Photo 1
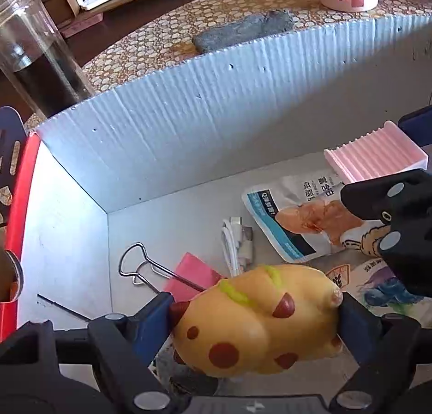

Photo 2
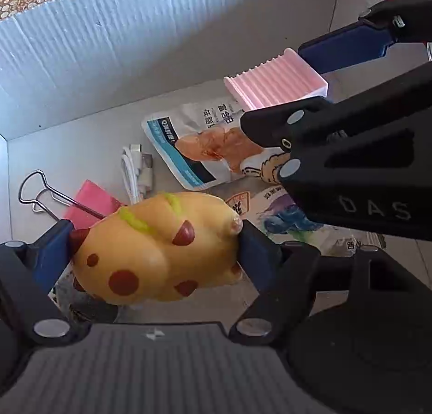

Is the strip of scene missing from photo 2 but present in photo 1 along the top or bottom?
top
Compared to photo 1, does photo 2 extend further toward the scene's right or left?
right
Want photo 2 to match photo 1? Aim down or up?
up
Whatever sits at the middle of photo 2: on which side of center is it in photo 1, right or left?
right
